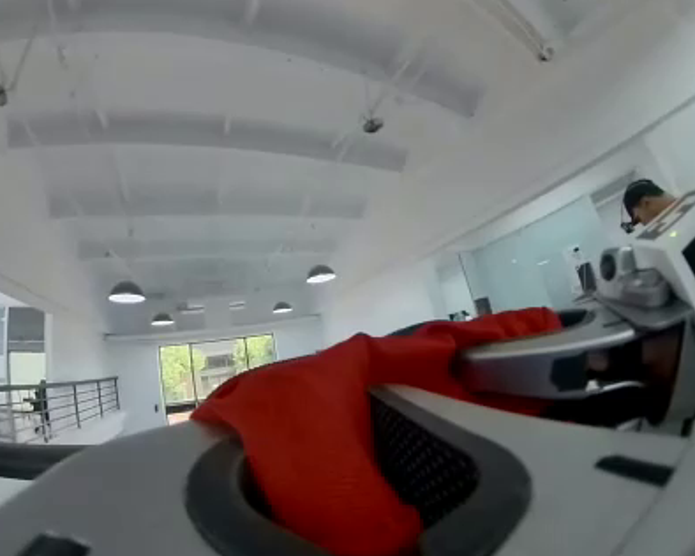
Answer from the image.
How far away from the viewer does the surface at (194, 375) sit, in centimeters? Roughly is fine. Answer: The surface at (194, 375) has a depth from the camera of 652 cm.
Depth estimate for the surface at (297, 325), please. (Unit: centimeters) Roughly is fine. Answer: The surface at (297, 325) is at a depth of 746 cm.
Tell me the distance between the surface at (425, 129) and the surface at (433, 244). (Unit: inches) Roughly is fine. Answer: The Euclidean distance from the surface at (425, 129) to the surface at (433, 244) measures 68 in.
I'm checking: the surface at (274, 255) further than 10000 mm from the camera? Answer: no
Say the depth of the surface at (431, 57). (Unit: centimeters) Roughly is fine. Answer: The surface at (431, 57) lies at roughly 216 cm from the camera.
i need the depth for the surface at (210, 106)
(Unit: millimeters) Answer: The surface at (210, 106) sits 2368 mm from the camera.
